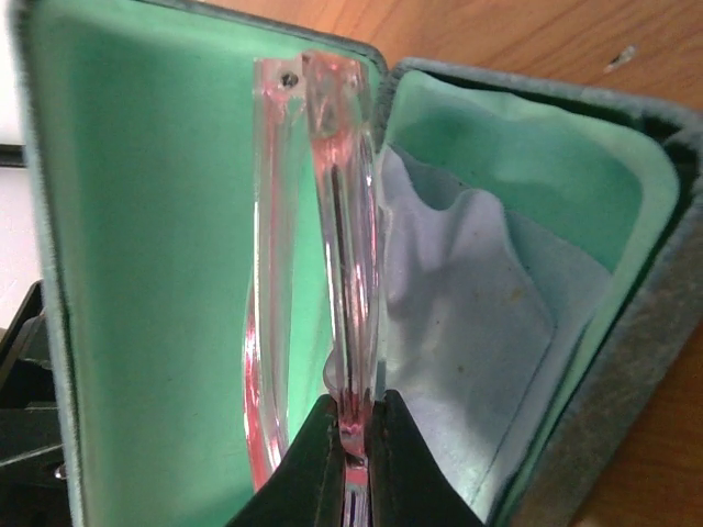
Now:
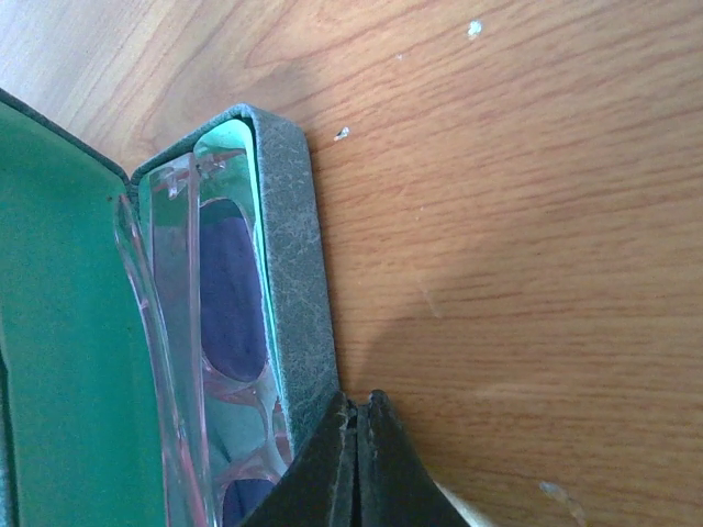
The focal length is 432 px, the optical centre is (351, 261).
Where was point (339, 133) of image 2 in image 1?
[618, 57]
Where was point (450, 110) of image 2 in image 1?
out of view
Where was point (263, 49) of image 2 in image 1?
out of view
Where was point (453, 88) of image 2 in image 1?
out of view
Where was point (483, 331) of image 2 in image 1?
out of view
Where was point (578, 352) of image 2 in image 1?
out of view
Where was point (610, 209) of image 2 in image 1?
out of view
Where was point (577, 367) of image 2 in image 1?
out of view
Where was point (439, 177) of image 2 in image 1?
out of view
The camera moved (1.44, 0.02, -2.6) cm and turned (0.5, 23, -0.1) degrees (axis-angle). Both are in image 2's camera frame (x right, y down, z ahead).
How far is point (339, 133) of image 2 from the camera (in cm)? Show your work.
Match in image 1: (618, 57)
Lens distortion: small
Corrected for the turn = (618, 57) rotated by (-0.5, -23, 0.1) degrees = (417, 90)
Disparity in x = 417 − 339 = 78 px
Pixels from centre = 417 − 351 = 66 px
Depth = (focal length × move right − pixels from centre × move ahead) ÷ disparity = (432 × 1.44 − 66 × (-2.6)) ÷ 78 = (622.08 − (-171.6)) ÷ 78 = 793.68 ÷ 78 = 10.2 cm
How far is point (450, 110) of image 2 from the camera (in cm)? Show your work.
Match in image 1: out of view, so can't triangulate
Estimated depth ≈ 8.3 cm
